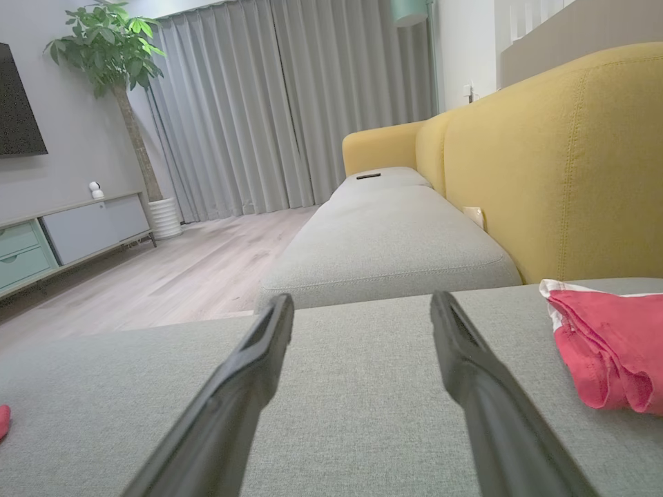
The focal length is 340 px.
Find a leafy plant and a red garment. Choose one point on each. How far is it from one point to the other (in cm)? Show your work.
Leafy plant: pixel (106, 47), depth ≈ 265.7 cm
Red garment: pixel (659, 357), depth ≈ 22.8 cm
Difference in the image plane ≈ 295.3 cm
Depth difference = 265.7 − 22.8 = 242.9 cm
Total distance = √(difference in the image plane² + depth difference²) = √(295.3² + 242.9²) = 382.4 cm
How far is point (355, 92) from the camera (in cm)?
348.1
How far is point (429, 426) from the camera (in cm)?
25.2
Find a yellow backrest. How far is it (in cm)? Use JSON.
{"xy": [594, 154], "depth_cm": 51.9}
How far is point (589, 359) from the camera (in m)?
0.251
